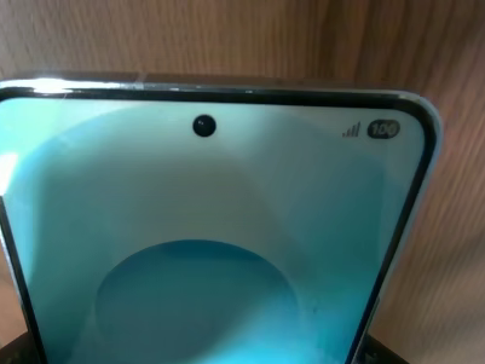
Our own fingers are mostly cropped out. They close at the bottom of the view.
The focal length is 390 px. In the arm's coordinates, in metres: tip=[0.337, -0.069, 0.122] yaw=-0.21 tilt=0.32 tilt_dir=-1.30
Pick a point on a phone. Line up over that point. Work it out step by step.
Phone: at (202, 206)
Spot straight below the gripper: (186, 357)
Gap right in the picture ≈ 0.003 m
Gap up in the picture ≈ 0.045 m
Picture right, in the arm's axes = (cos(yaw), sin(yaw)) = (cos(-0.21), sin(-0.21)) = (0.978, -0.208)
Picture up, in the arm's axes = (-sin(yaw), cos(yaw)) = (0.208, 0.978)
Move = gap right × picture right + gap up × picture up = 0.003 × (0.978, -0.208) + 0.045 × (0.208, 0.978) = (0.012, 0.043) m
New position = tip + move = (0.337, -0.069) + (0.012, 0.043) = (0.349, -0.026) m
Length of the move = √(0.012² + 0.043²) = 0.045 m
Lined up before the move (within 0.02 m)? 0.045 ≥ 0.02, so no
